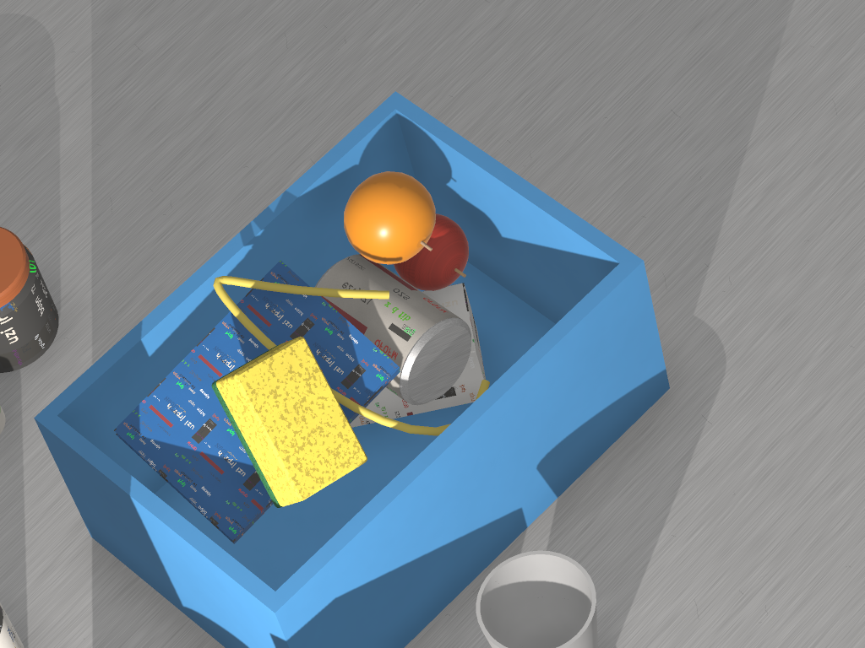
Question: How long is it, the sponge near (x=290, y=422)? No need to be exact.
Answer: Approx. 0.1 metres

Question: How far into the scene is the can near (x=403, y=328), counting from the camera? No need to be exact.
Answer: Approx. 2.6 metres

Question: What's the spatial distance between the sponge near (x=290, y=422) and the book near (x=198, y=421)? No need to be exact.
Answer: Approx. 0.1 metres

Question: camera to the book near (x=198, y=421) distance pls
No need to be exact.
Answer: Approx. 2.5 metres

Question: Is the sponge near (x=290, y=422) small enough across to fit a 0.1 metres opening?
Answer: Yes

